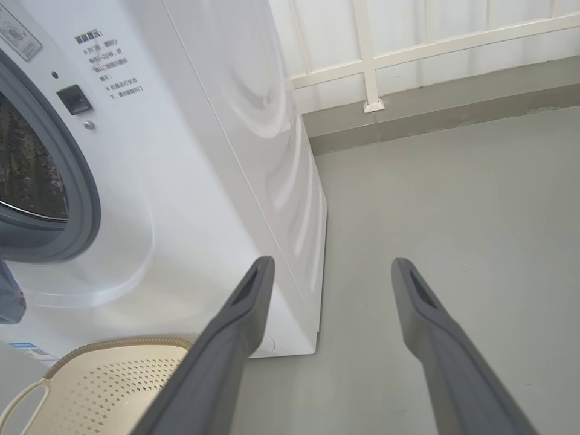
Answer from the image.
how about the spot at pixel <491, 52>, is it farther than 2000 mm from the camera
no
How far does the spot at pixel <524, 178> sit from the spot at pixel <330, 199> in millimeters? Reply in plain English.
About 489 mm, straight-line.
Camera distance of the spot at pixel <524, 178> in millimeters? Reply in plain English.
I'd say 642 mm.
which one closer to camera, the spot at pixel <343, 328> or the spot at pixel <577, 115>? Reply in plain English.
The spot at pixel <343, 328> is the nearer one.
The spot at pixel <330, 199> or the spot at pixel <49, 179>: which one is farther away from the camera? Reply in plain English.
It would be the spot at pixel <330, 199>.
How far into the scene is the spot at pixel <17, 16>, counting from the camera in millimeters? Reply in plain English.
I'd say 226 mm.
